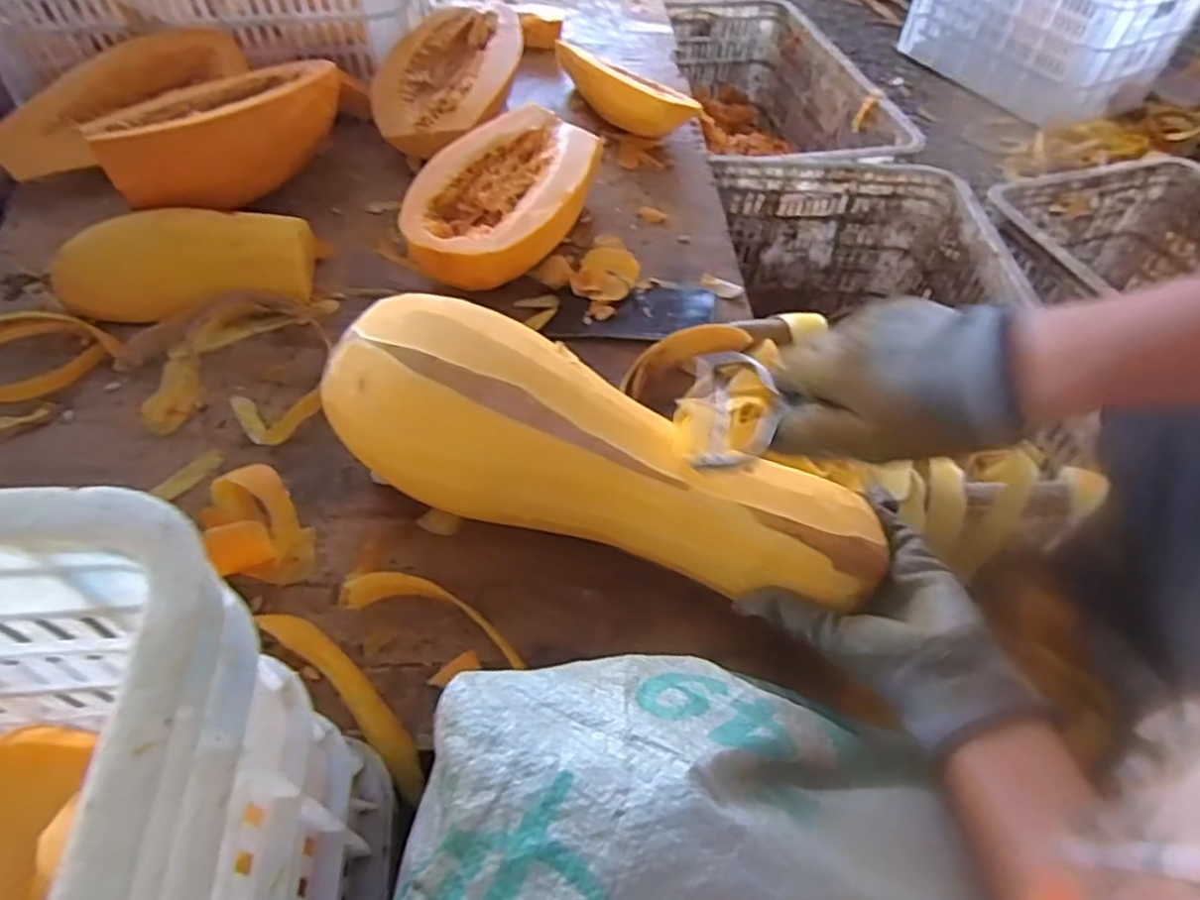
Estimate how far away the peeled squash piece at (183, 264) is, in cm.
66.1
